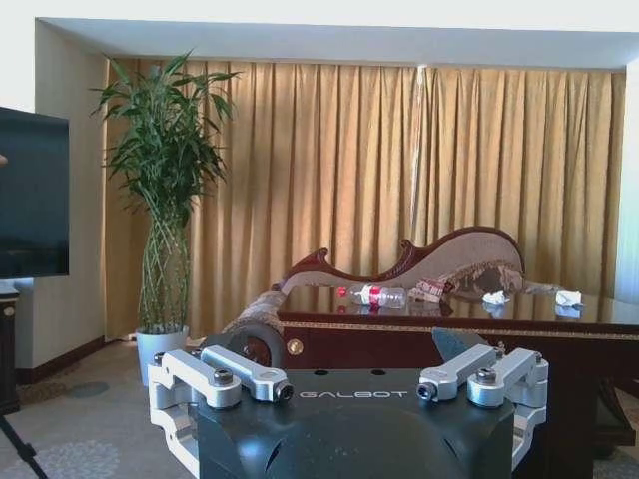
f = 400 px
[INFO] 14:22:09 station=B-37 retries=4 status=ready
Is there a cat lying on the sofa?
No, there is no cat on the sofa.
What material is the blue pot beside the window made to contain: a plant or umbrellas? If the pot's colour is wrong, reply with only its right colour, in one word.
White
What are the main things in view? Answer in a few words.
Curtains, plant, sofa, table, bottle, crumpled paper, screen, gripper
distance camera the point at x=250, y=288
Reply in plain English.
The point at x=250, y=288 lies at roughly 3.27 metres from the camera.
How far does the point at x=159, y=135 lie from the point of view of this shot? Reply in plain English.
The point at x=159, y=135 is at a depth of 2.39 metres.
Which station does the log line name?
The log line names station B-37.
